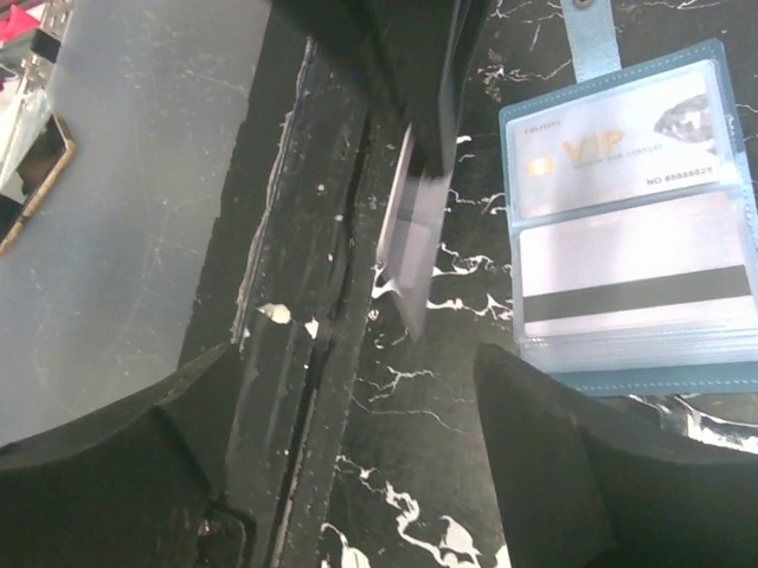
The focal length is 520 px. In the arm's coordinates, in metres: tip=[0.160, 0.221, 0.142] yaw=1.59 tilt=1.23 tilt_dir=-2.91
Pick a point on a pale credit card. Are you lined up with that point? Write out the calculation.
Pale credit card: pixel (629, 142)
Where the gripper would land, going straight down: (490, 393)
Offset right in the picture ≈ 0.081 m
Offset up in the picture ≈ 0.109 m
Picture right, in the arm's axes = (cos(yaw), sin(yaw)) = (cos(1.59), sin(1.59)) = (-0.019, 1.000)
Picture up, in the arm's axes = (-sin(yaw), cos(yaw)) = (-1.000, -0.019)
Move = offset right × picture right + offset up × picture up = 0.081 × (-0.019, 1.000) + 0.109 × (-1.000, -0.019) = (-0.111, 0.079) m
New position = tip + move = (0.160, 0.221) + (-0.111, 0.079) = (0.049, 0.300) m
Distance to move = √((-0.111)² + 0.079²) = 0.136 m
Lined up (within 0.02 m)? 0.136 ≥ 0.02, so no
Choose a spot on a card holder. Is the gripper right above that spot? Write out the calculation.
Card holder: pixel (646, 312)
Where the gripper would land, going straight down: (490, 393)
Offset right in the picture ≈ 0.075 m
Offset up in the picture ≈ 0.026 m
Picture right, in the arm's axes = (cos(yaw), sin(yaw)) = (cos(1.59), sin(1.59)) = (-0.019, 1.000)
Picture up, in the arm's axes = (-sin(yaw), cos(yaw)) = (-1.000, -0.019)
Move = offset right × picture right + offset up × picture up = 0.075 × (-0.019, 1.000) + 0.026 × (-1.000, -0.019) = (-0.027, 0.075) m
New position = tip + move = (0.160, 0.221) + (-0.027, 0.075) = (0.133, 0.296) m
Distance to move = √((-0.027)² + 0.075²) = 0.080 m
Lined up (within 0.02 m)? 0.080 ≥ 0.02, so no
